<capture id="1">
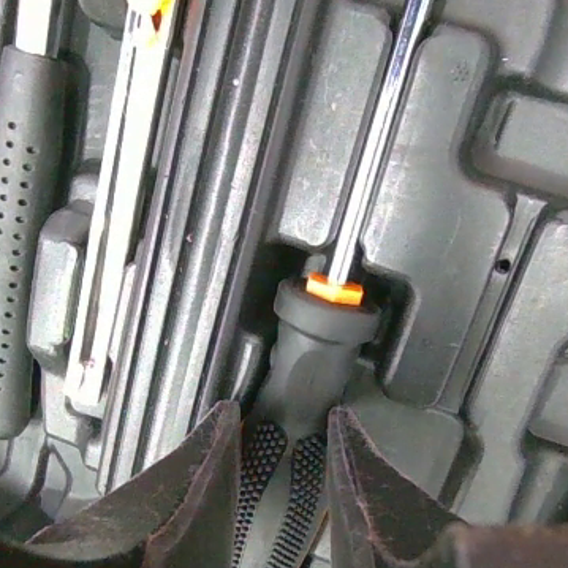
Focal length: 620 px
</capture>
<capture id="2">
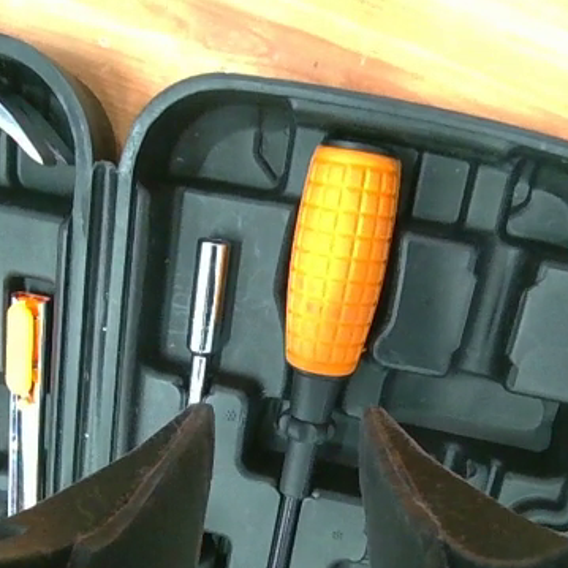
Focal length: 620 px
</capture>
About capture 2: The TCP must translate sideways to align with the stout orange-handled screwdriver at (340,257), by 0.014 m to the right.
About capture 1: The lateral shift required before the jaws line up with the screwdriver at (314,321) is 0.007 m to the right.
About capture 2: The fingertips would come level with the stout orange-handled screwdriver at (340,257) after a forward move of 0.042 m.
